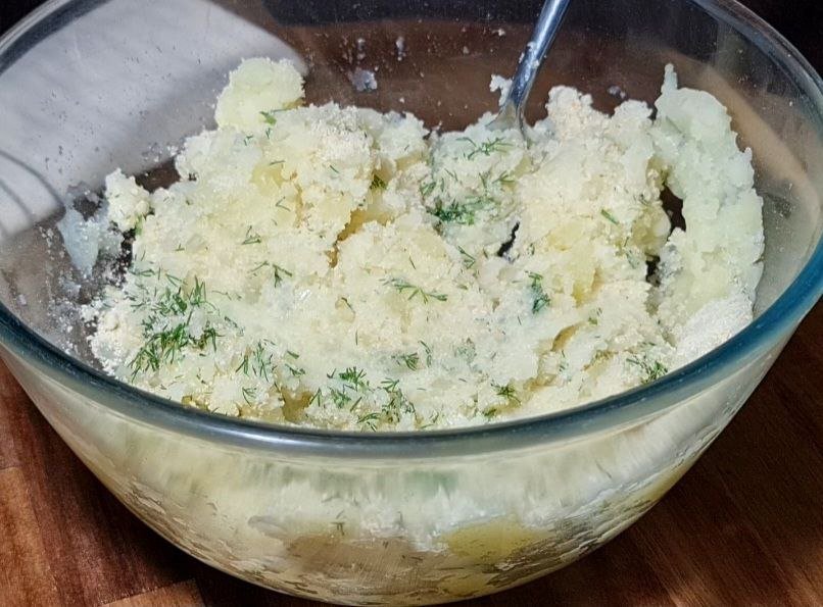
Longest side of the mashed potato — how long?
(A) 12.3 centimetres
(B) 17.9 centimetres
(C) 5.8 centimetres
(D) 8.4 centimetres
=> B
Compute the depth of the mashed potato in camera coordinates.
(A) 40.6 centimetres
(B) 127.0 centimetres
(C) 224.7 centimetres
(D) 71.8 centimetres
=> A
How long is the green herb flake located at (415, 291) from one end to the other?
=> 1.7 centimetres
